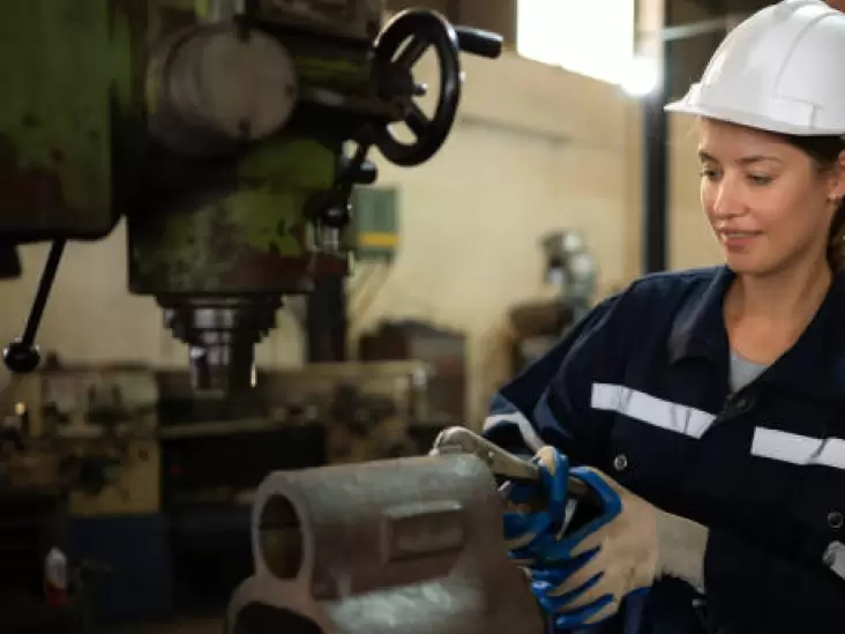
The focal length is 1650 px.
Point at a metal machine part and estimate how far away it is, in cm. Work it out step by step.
Location: (383, 554)
Endpoints: (254, 554), (506, 552)
Span in pixels = √((506 − 254)² + (554 − 552)²) = 252 px
Physical span ≈ 21.2 cm
Distance from the camera = focal length × physical span ÷ span in pixels = 1650 × 21.2 ÷ 252 = 138.8 cm
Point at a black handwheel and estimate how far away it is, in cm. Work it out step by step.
Location: (404, 86)
Endpoints: (412, 165), (418, 9)
Span in pixels = √((418 − 412)² + (165 − 9)²) = 156 px
Physical span ≈ 16.7 cm
Distance from the camera = focal length × physical span ÷ span in pixels = 1650 × 16.7 ÷ 156 = 176.6 cm
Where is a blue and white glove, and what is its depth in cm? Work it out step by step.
Location: (613, 557)
Endpoints: (535, 594), (689, 520)
Span in pixels = √((689 − 535)² + (594 − 520)²) = 171 px
Physical span ≈ 17.8 cm
Distance from the camera = focal length × physical span ÷ span in pixels = 1650 × 17.8 ÷ 171 = 171.8 cm
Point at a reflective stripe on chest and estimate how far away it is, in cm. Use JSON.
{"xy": [761, 434], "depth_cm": 185.9}
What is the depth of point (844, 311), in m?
1.942
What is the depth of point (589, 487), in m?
1.696
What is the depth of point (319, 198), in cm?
174.7
